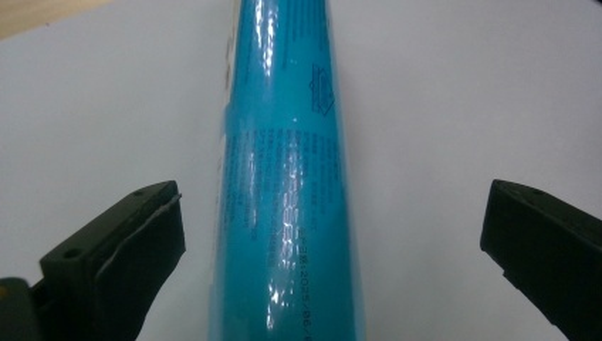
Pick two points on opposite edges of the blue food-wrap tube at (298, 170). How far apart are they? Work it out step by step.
Actual size ~ 4.7 cm
Edges: (220, 170), (344, 170)
Size in the image = 344 - 220 = 124 px
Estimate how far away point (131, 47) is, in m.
0.19
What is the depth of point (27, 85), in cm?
16.8
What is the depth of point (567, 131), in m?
0.22
